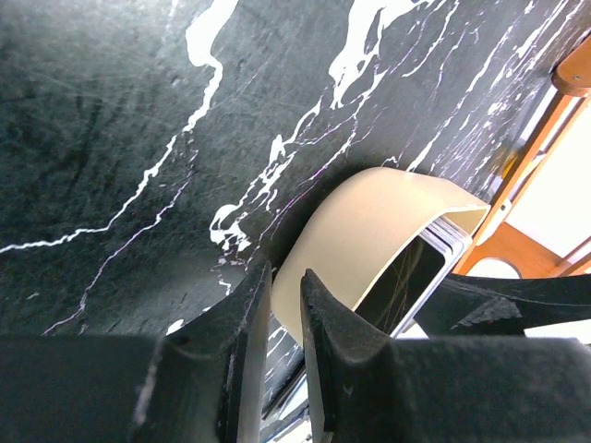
At what distance from the camera does the tan oval tray at 369,232 appear? Spell it out. Fourteen centimetres.
How far back from the lens is the spot at pixel 194,216? Spell it out. Eleven centimetres.
Report the depth value at the spot at pixel 501,196. Spell it out. Forty-eight centimetres.
What's the range from the camera to the spot at pixel 355,305? Spell it out. Fourteen centimetres.
Compare the depth of the spot at pixel 168,47 and the spot at pixel 251,189; which is closer to the camera? The spot at pixel 168,47.
What's the distance from my viewpoint to the spot at pixel 237,178? Spell it out. Twelve centimetres.
distance camera the spot at pixel 319,304
Spell it out. Ten centimetres.
